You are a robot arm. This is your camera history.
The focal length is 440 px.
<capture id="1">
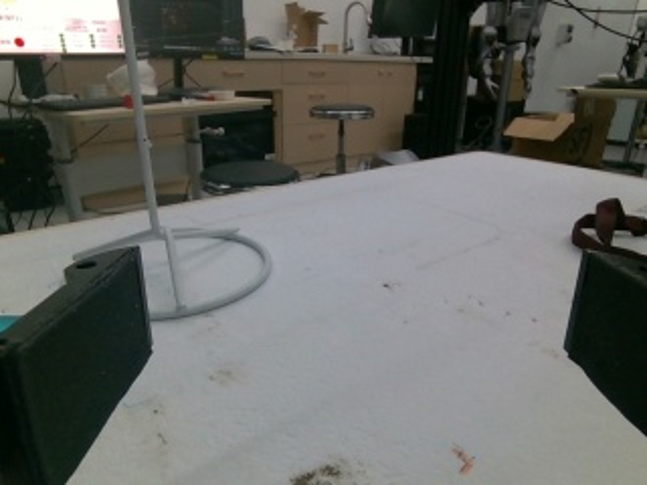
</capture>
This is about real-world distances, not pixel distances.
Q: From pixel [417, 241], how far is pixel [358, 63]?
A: About 118.5 inches
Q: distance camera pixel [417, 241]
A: About 14.4 inches
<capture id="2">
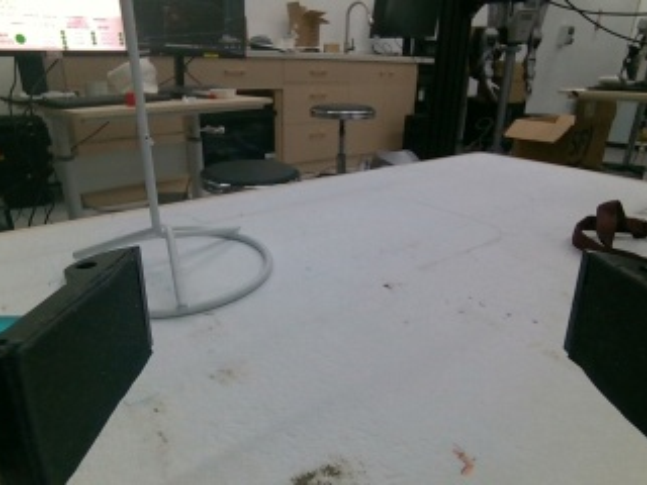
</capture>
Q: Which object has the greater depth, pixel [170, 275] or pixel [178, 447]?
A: Pixel [170, 275]
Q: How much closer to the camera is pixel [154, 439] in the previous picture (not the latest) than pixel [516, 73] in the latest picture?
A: 129.3 inches
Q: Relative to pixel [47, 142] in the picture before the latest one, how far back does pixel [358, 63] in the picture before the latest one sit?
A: About 39.8 inches
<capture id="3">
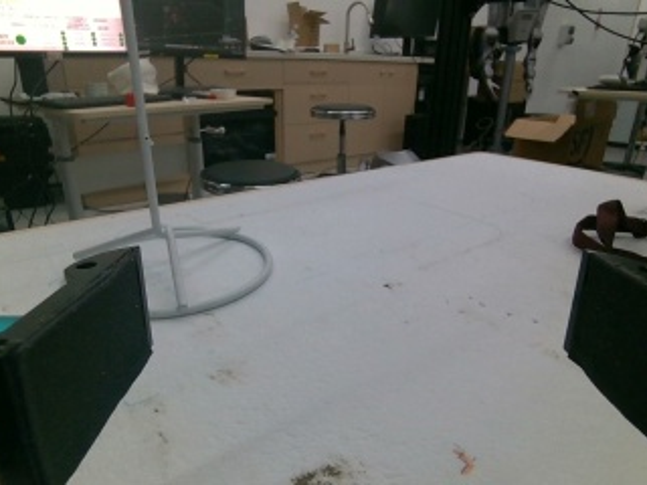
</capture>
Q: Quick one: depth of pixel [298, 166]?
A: About 120.9 inches
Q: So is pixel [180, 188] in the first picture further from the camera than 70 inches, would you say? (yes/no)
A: Yes
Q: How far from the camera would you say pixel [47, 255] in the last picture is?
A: About 12.7 inches
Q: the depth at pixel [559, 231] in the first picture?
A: About 15.5 inches
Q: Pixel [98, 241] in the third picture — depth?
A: About 13.7 inches
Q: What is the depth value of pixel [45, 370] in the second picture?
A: About 2.4 inches
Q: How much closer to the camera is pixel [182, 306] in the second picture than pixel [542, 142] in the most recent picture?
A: 75.6 inches
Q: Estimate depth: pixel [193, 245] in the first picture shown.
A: About 13.8 inches
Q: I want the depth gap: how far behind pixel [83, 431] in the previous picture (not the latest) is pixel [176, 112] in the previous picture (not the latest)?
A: About 54.6 inches
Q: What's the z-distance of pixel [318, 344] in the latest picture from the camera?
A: About 9.0 inches
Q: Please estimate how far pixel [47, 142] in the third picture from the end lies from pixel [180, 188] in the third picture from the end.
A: About 27.0 inches
